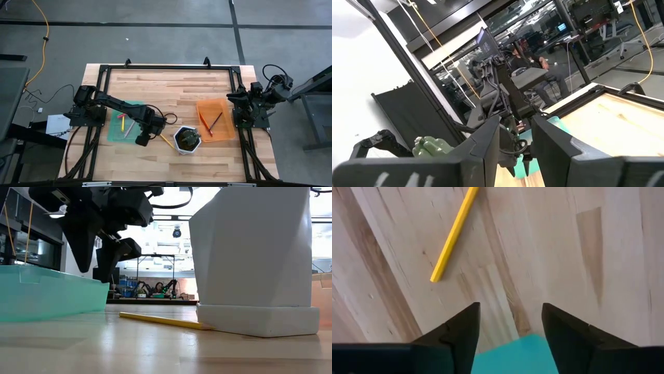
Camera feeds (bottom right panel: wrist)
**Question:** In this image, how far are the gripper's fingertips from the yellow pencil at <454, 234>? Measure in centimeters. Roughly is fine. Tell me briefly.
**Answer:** Straight-line range from the fingertips to the yellow pencil at <454, 234>: 8cm.

